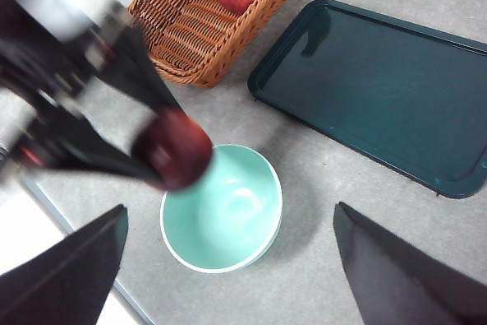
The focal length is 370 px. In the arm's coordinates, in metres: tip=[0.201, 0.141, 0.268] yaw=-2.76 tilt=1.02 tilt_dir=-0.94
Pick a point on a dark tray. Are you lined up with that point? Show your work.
Dark tray: at (379, 90)
Spot straight below the gripper: (338, 317)
Gap right in the picture ~ 0.079 m
Gap up in the picture ~ 0.212 m
Picture right, in the arm's axes = (cos(yaw), sin(yaw)) = (cos(-2.76), sin(-2.76)) = (-0.928, -0.372)
Picture up, in the arm's axes = (-sin(yaw), cos(yaw)) = (0.372, -0.928)
Move = gap right * picture right + gap up * picture up = 0.079 * (-0.928, -0.372) + 0.212 * (0.372, -0.928) = (0.006, -0.226) m
New position = tip + move = (0.201, 0.141) + (0.006, -0.226) = (0.207, -0.085) m
Distance to move = sqrt(0.006**2 + (-0.226)**2) = 0.226 m
Lined up (within 0.02 m)? 0.226 >= 0.02, so no
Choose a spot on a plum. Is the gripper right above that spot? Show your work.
Plum: at (176, 149)
Spot straight below the gripper: (338, 317)
Gap right in the picture ~ -0.061 m
Gap up in the picture ~ 0.073 m
Picture right, in the arm's axes = (cos(yaw), sin(yaw)) = (cos(-2.76), sin(-2.76)) = (-0.928, -0.372)
Picture up, in the arm's axes = (-sin(yaw), cos(yaw)) = (0.372, -0.928)
Move = gap right * picture right + gap up * picture up = -0.061 * (-0.928, -0.372) + 0.073 * (0.372, -0.928) = (0.084, -0.045) m
New position = tip + move = (0.201, 0.141) + (0.084, -0.045) = (0.285, 0.096) m
Distance to move = sqrt(0.084**2 + (-0.045)**2) = 0.095 m
Lined up (within 0.02 m)? 0.095 >= 0.02, so no
